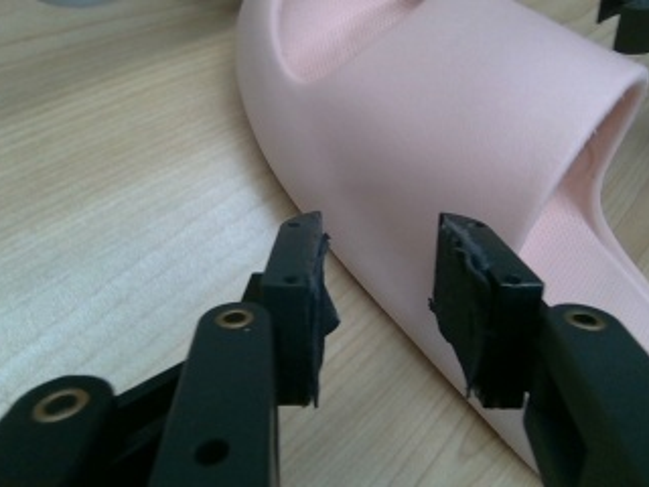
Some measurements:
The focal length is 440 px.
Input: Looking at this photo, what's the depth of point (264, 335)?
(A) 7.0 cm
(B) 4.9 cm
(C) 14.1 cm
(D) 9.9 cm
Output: (A) 7.0 cm
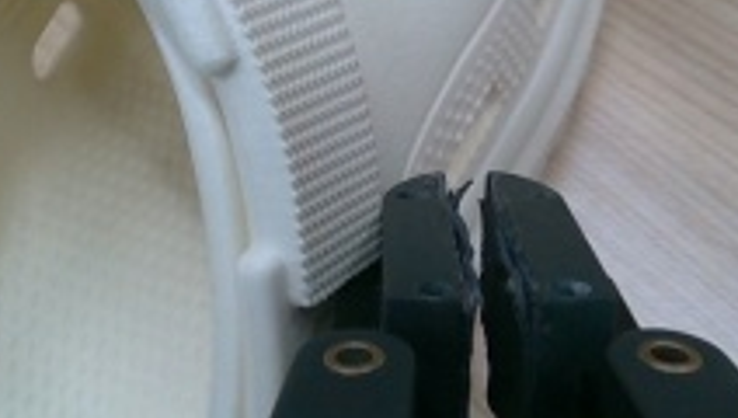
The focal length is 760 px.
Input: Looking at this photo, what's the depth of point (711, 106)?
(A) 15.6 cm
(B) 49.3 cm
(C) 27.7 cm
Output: (A) 15.6 cm
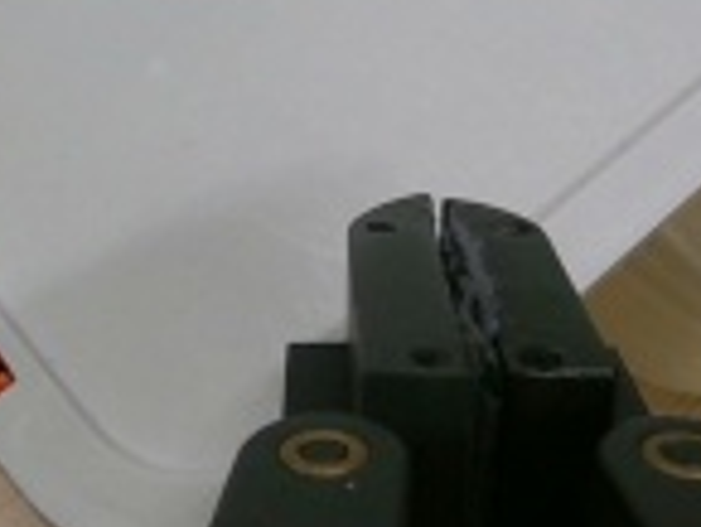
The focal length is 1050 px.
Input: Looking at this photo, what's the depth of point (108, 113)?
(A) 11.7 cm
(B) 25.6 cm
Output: (A) 11.7 cm
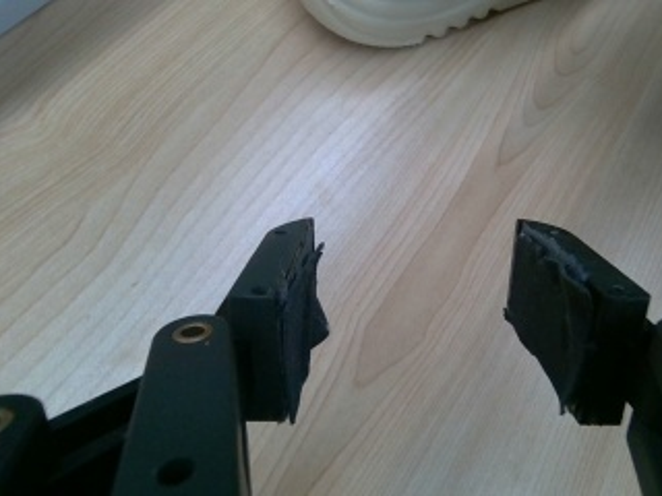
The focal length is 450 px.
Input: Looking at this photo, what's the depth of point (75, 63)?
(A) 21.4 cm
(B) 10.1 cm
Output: (A) 21.4 cm
